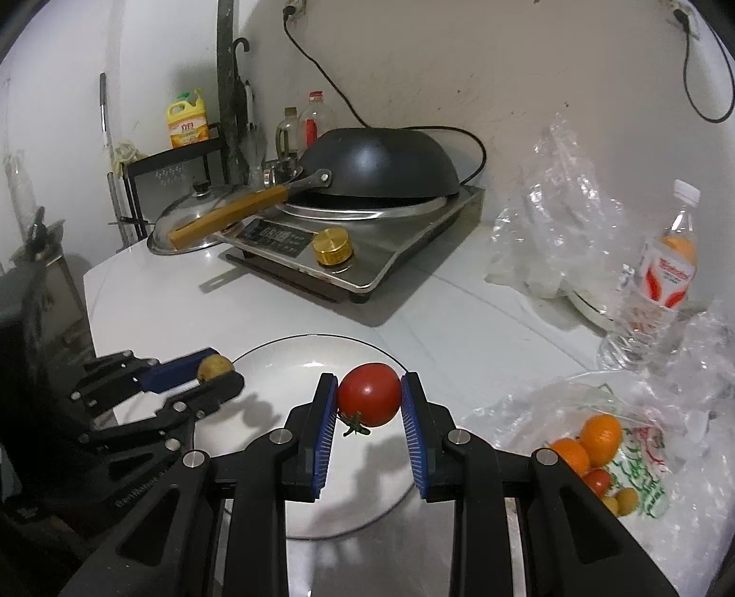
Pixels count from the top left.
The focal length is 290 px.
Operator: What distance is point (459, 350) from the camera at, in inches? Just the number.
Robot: 11.5
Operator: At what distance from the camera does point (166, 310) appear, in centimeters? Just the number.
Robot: 34.8
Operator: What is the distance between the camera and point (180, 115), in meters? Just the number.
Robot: 0.696
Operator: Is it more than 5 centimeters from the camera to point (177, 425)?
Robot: Yes
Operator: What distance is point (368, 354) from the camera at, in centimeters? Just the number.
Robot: 24.9
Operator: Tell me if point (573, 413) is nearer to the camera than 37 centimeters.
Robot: Yes
